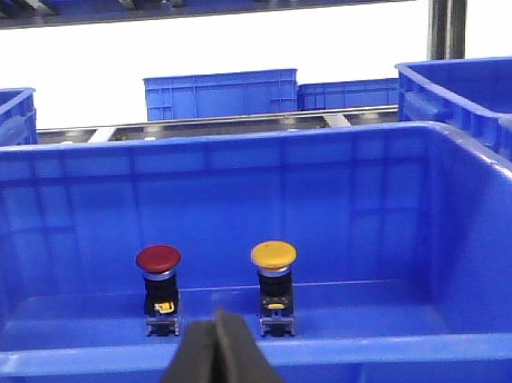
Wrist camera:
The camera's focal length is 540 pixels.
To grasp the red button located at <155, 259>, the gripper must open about 0.04 metres.
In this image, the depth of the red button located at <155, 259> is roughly 0.46 metres.
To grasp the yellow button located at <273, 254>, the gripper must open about 0.04 metres.
